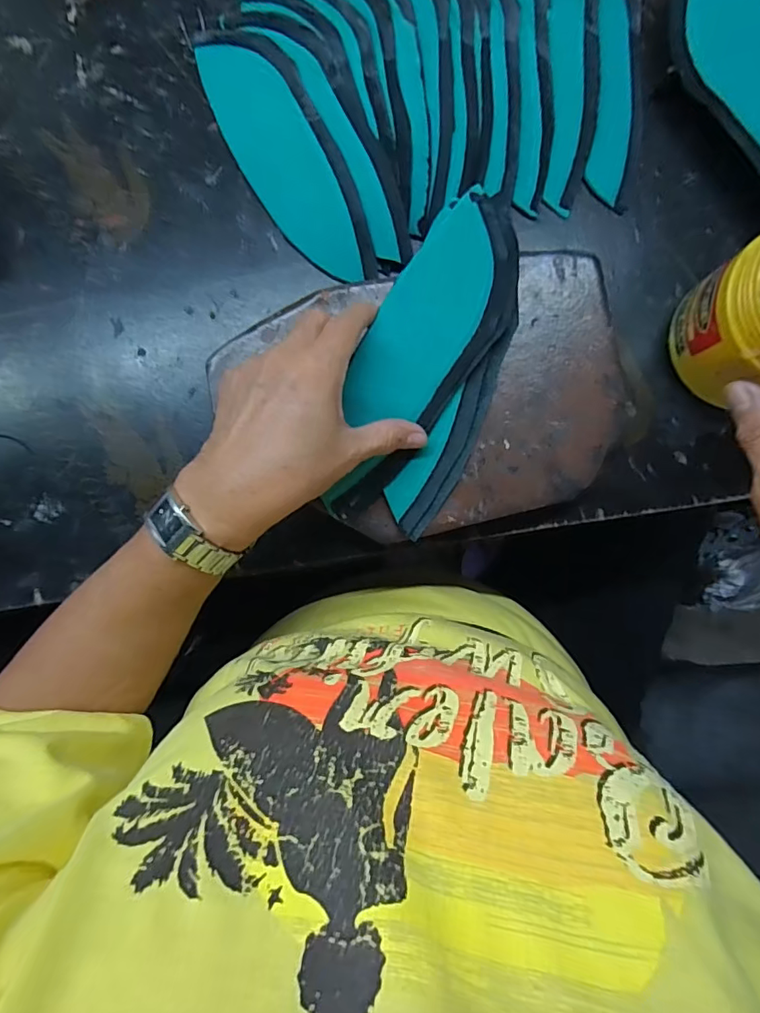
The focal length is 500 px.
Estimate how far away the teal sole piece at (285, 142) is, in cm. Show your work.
Endpoints: (208, 32), (365, 279)
True span ≈ 20.9 cm
Apparent span = √((365 − 208)² + (279 − 32)²) = 293 px
Distance = focal length × true span / apparent span = 500 × 20.9 / 293 = 35.7 cm
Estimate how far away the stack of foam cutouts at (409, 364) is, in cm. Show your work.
Endpoints: (477, 192), (356, 528)
True span ≈ 23.0 cm
Apparent span = √((477 − 356)² + (528 − 192)²) = 357 px
Distance = focal length × true span / apparent span = 500 × 23.0 / 357 = 32.2 cm
